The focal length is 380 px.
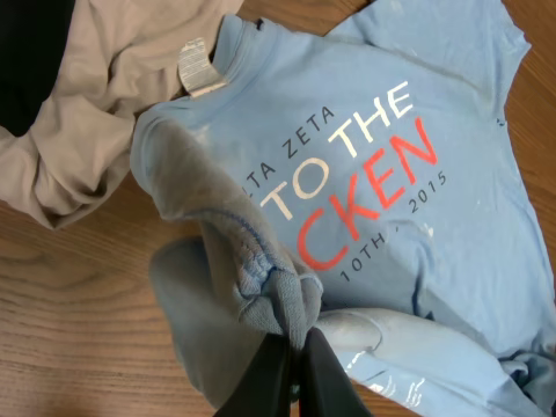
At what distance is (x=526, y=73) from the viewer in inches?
16.80

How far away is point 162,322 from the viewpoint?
0.311 metres

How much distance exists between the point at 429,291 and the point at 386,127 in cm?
17.9

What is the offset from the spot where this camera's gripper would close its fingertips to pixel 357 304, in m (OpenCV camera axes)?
(0.072, 0.058, 0.262)

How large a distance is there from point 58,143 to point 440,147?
33.2 cm

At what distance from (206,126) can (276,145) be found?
5.7cm

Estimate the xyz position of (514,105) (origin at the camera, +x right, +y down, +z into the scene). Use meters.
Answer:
(0.279, -0.121, 0.427)

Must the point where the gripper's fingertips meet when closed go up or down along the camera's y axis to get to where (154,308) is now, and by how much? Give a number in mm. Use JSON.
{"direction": "down", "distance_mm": 46}

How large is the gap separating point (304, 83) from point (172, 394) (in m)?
0.282

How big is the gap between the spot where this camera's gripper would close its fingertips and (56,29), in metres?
0.185

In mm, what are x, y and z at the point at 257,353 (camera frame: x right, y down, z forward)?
(-4, 29, 76)

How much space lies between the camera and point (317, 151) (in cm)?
32.0

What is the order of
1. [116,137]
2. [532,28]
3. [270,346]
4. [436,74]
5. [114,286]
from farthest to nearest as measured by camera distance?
[532,28]
[436,74]
[114,286]
[116,137]
[270,346]

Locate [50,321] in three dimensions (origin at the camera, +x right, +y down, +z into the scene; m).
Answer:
(-0.166, 0.082, 0.281)

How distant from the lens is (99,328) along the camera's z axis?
29.4 centimetres

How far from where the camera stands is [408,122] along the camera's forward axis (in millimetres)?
355

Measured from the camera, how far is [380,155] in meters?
0.347

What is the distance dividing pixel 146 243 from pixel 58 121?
0.401 feet

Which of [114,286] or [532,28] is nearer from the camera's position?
[114,286]

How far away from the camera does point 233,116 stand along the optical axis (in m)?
0.292

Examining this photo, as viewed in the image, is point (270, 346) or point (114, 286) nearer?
point (270, 346)

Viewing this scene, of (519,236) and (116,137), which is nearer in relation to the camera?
(116,137)

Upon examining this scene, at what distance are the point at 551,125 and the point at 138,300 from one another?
0.514 metres

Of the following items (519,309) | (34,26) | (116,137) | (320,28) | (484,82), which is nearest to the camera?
(34,26)

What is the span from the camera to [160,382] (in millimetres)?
317

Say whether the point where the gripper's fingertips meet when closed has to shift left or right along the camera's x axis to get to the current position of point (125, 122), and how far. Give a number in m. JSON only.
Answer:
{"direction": "left", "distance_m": 0.094}

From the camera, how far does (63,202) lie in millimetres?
240
